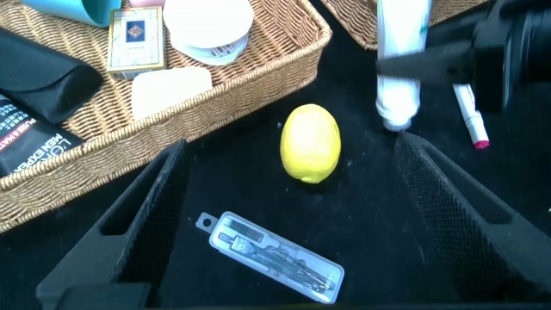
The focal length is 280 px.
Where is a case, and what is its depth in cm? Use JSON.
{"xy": [269, 257], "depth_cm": 25.5}
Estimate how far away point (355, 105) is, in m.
0.347
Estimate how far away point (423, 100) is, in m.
0.358
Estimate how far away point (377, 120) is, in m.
0.340
